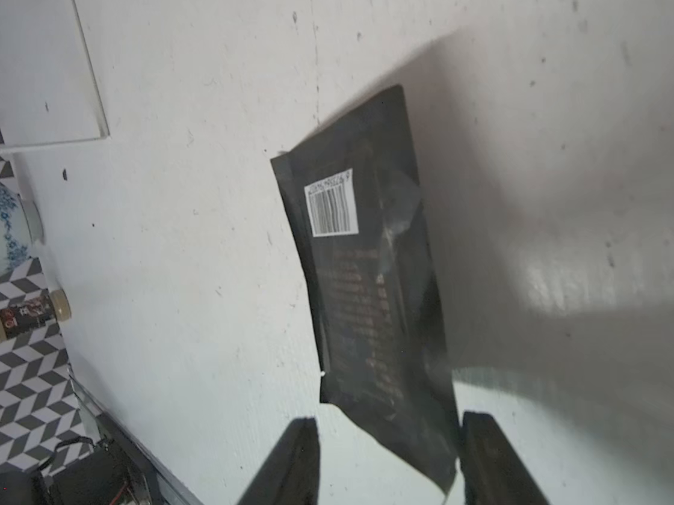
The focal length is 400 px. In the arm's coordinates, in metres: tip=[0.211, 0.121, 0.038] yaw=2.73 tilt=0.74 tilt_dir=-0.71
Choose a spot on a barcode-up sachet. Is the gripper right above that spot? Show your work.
Barcode-up sachet: pixel (331, 207)
Going straight down, the gripper lands at: (366, 430)
Error right in the picture ≈ -0.023 m
Error up in the picture ≈ 0.043 m
Picture right, in the arm's axes = (cos(yaw), sin(yaw)) = (cos(2.73), sin(2.73)) = (-0.916, 0.400)
Picture up, in the arm's axes = (-sin(yaw), cos(yaw)) = (-0.400, -0.916)
Move = error right · picture right + error up · picture up = -0.023 · (-0.916, 0.400) + 0.043 · (-0.400, -0.916) = (0.004, -0.049) m
Target = tip + move = (0.211, 0.121) + (0.004, -0.049) = (0.215, 0.072) m
Distance to move = √(0.004² + (-0.049)²) = 0.049 m
Lined up (within 0.02 m)? 0.049 ≥ 0.02, so no
